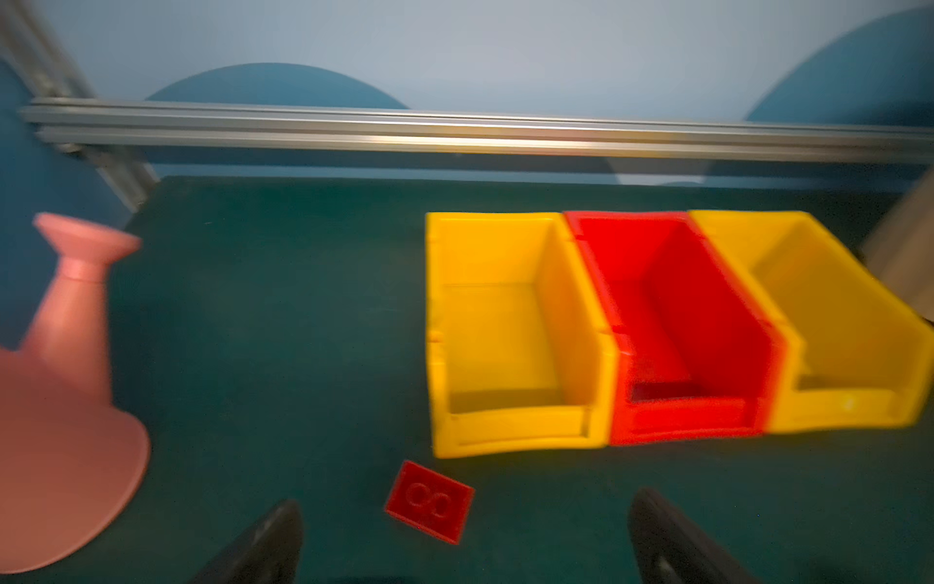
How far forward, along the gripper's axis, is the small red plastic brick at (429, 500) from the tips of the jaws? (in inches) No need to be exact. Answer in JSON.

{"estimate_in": 3}

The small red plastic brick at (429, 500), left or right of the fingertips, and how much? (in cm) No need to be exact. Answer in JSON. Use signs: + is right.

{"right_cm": -2}

